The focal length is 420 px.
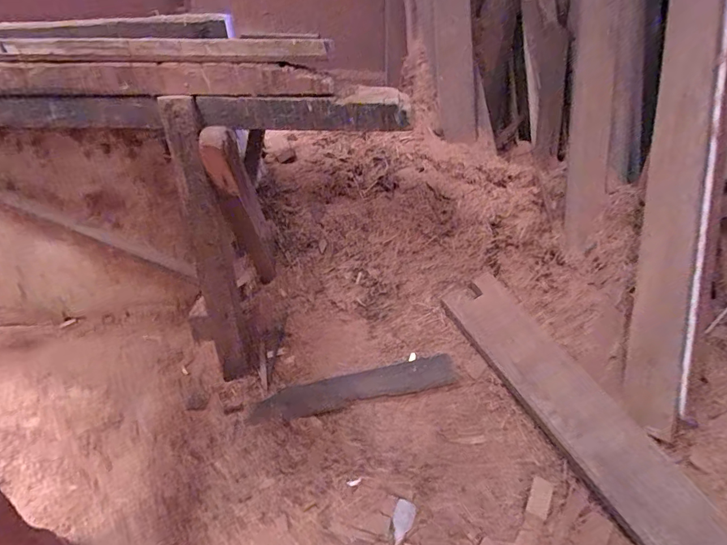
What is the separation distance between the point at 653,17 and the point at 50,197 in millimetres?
1629

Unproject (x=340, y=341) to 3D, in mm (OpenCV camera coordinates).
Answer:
(-59, 174, 1073)

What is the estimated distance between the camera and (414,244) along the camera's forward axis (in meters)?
1.087

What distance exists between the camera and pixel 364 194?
3.763ft

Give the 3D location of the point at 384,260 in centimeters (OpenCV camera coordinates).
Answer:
(5.5, -3.1, 109.0)

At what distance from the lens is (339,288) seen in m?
1.099

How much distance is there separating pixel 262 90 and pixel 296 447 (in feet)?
2.333

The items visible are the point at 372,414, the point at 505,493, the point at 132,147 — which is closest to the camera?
the point at 505,493

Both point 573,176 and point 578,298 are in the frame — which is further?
point 573,176

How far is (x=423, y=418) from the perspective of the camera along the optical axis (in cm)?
95.2

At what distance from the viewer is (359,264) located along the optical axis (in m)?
1.099

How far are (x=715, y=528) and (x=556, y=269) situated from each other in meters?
0.584

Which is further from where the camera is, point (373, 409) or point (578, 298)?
point (578, 298)

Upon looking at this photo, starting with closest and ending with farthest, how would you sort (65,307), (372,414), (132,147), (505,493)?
(505,493) < (372,414) < (132,147) < (65,307)

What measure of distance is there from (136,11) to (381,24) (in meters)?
0.996

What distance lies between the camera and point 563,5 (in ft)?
4.848

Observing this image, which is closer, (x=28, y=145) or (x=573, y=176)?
(x=28, y=145)

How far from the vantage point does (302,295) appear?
3.618 feet

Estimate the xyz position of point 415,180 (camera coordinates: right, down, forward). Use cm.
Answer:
(13.8, -24.5, 112.3)

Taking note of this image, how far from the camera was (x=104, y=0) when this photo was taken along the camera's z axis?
1588 mm

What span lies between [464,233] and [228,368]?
2.213 ft

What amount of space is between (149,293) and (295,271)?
52.5cm

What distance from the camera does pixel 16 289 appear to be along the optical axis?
121.3cm
